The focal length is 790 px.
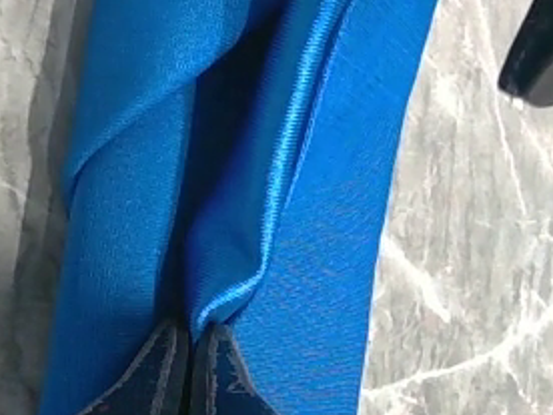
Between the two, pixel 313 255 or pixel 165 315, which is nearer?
pixel 165 315

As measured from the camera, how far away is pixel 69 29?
5.25 inches

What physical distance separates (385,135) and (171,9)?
0.062 m

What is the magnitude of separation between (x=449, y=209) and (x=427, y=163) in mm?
20

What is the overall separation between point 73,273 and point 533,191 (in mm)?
205

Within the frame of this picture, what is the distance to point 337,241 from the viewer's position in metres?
0.168

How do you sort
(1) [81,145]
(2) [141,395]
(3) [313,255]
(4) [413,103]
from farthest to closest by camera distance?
1. (4) [413,103]
2. (3) [313,255]
3. (1) [81,145]
4. (2) [141,395]

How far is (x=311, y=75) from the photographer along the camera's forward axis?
12.9cm

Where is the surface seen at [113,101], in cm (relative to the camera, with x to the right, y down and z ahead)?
(-2.7, -1.7, 12.8)

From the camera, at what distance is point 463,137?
0.801 feet

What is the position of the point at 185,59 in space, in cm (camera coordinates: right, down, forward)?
(-1.5, -2.4, 12.9)

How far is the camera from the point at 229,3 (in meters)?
0.133

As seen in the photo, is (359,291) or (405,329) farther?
(405,329)

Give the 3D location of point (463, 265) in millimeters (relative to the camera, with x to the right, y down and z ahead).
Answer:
(59, 18, 250)

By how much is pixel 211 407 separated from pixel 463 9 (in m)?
0.176

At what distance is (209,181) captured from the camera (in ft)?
0.463

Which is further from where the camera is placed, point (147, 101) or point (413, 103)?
point (413, 103)

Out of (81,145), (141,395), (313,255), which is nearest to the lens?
(141,395)

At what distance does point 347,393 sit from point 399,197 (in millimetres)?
64

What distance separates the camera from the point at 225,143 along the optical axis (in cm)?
14.3

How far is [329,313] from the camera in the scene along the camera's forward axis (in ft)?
0.556

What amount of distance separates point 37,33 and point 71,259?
38mm

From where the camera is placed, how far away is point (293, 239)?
0.158m
